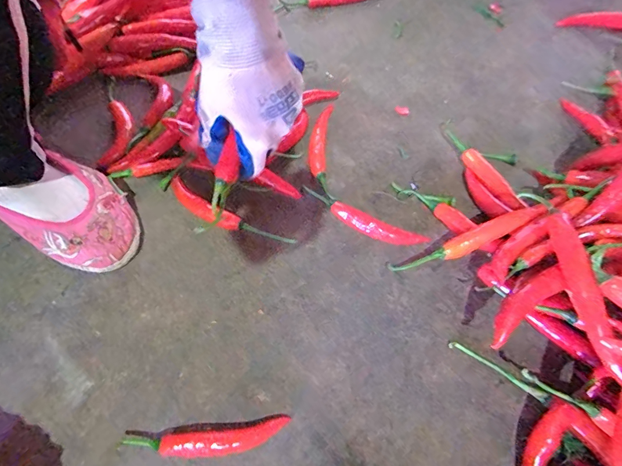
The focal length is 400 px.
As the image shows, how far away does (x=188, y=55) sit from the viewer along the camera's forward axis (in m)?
0.518

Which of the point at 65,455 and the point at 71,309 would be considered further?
the point at 71,309

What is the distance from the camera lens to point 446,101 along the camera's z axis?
0.519 m

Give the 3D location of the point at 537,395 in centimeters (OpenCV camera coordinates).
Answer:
(19.1, 13.8, 34.6)

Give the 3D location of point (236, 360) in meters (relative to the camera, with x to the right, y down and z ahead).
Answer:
(-0.067, 0.114, 0.353)

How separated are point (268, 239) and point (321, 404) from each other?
0.535 ft

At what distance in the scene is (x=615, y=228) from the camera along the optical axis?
0.344 m

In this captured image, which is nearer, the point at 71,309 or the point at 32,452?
the point at 32,452

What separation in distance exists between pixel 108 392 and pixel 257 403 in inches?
5.13

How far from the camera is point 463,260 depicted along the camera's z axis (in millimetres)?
406

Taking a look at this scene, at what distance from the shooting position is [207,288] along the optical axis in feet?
1.258

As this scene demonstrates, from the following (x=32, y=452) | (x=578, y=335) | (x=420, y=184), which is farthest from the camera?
(x=420, y=184)

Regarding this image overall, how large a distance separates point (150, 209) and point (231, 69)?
0.674ft

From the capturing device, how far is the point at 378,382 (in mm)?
350

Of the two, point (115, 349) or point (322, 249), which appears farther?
point (322, 249)

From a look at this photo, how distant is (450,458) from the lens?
0.325m

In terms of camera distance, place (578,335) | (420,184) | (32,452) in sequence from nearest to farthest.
1. (32,452)
2. (578,335)
3. (420,184)

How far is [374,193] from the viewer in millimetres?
443

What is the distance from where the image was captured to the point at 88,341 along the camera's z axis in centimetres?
35.3

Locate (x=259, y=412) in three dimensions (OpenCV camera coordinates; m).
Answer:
(-0.044, 0.152, 0.333)

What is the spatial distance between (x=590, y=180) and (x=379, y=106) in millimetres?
240

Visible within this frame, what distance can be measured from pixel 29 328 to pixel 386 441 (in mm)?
332

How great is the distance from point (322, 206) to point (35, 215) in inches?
10.98
